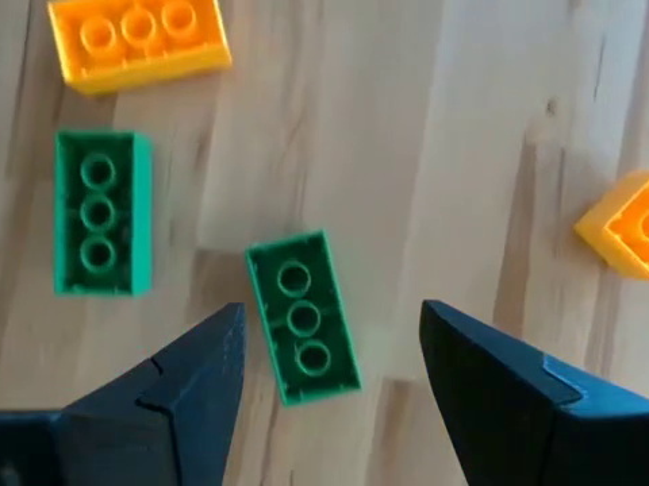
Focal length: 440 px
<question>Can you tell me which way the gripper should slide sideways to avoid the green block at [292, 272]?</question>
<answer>right</answer>
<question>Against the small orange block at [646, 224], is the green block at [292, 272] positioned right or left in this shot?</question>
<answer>left</answer>
